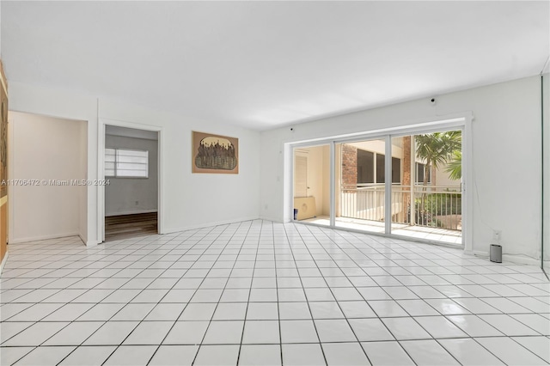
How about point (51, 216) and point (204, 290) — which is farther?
point (51, 216)

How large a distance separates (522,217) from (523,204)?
19 cm

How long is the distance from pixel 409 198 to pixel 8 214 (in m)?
7.63

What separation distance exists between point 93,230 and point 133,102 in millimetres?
2420

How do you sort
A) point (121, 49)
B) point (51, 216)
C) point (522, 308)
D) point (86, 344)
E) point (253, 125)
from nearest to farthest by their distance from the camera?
point (86, 344), point (522, 308), point (121, 49), point (51, 216), point (253, 125)

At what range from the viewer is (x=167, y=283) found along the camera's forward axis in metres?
2.63

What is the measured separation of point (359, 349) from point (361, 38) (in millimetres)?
2716

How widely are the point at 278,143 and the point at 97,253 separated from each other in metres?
4.61

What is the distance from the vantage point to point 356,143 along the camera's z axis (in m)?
5.80

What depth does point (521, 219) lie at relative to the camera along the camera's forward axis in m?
3.37

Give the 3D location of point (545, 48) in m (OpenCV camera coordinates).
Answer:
(2.96, -1.47, 2.65)

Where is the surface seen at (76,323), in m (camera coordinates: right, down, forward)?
(-1.55, 1.10, 1.90)

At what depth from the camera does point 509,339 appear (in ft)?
5.68

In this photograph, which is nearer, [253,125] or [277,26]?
[277,26]

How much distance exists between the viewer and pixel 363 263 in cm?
331

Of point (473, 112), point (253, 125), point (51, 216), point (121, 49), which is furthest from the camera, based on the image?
point (253, 125)

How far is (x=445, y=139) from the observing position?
455 centimetres

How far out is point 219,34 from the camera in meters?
2.40

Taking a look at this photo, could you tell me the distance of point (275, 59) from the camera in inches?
114

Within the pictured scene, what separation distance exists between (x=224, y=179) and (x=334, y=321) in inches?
190

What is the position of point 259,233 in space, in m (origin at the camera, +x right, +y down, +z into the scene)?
(-0.34, 1.09, 5.23)

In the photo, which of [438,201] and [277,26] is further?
[438,201]

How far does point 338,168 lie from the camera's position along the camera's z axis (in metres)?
6.63
